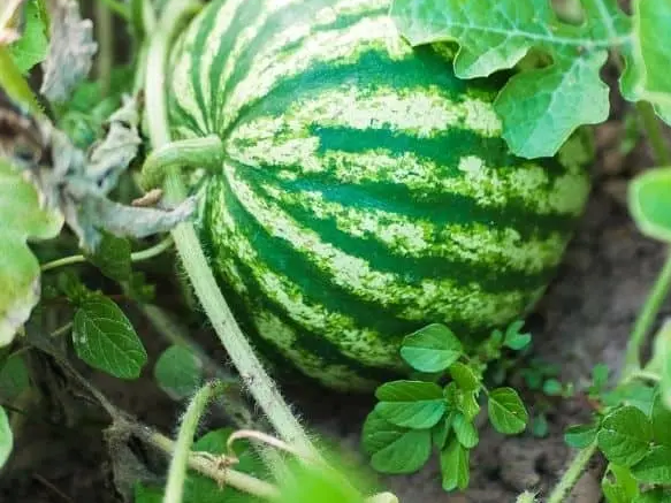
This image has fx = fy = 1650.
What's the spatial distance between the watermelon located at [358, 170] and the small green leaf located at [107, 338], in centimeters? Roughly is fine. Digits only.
15
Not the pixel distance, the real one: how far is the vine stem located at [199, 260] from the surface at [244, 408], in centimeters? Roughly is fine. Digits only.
8
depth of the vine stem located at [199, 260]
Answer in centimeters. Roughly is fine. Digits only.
82
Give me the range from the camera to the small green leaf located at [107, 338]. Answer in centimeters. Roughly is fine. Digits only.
80
